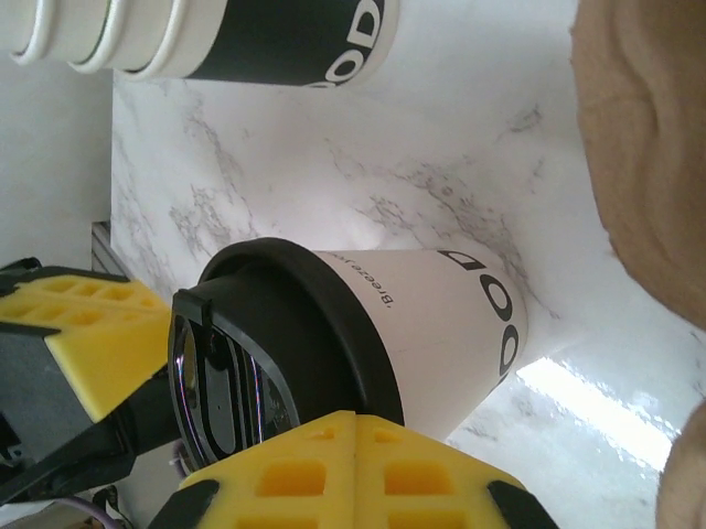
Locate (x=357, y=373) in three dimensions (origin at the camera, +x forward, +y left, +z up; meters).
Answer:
(0.093, -0.001, -0.022)

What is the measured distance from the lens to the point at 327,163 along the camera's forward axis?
251mm

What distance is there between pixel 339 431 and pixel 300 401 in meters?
0.012

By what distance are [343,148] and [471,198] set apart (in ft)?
0.276

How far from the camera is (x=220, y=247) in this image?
353 millimetres

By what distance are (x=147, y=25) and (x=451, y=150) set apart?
12.6 cm

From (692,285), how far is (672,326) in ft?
0.241

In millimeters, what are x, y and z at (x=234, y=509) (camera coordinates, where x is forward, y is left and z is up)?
(57, 16, -32)

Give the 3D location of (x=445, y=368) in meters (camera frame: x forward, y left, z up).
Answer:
(0.115, -0.025, -0.027)

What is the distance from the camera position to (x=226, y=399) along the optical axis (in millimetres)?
117

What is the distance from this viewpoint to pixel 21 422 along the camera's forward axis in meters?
0.152

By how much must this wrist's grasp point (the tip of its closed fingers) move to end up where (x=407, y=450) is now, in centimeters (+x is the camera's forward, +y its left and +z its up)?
(-2.0, -0.9, 0.5)

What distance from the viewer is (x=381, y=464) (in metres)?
0.069

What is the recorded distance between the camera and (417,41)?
0.198m

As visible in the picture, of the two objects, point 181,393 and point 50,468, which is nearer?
point 181,393

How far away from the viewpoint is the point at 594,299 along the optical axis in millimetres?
161

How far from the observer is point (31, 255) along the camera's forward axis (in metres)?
0.553

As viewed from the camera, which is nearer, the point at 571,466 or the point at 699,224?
the point at 699,224

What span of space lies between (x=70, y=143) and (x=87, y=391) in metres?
0.492

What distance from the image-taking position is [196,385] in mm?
126

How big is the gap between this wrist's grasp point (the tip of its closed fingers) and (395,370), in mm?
17

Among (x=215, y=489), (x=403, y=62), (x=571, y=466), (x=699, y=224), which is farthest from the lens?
(x=403, y=62)

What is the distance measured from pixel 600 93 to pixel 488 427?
156mm

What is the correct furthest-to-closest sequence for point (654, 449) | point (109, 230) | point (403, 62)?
1. point (109, 230)
2. point (403, 62)
3. point (654, 449)

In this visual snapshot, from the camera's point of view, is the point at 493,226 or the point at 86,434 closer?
the point at 493,226

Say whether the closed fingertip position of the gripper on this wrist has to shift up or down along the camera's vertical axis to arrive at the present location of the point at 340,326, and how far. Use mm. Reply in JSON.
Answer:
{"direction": "up", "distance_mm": 23}

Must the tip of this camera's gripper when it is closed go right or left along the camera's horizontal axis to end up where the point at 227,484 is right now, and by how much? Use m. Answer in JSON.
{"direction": "left", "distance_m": 0.019}
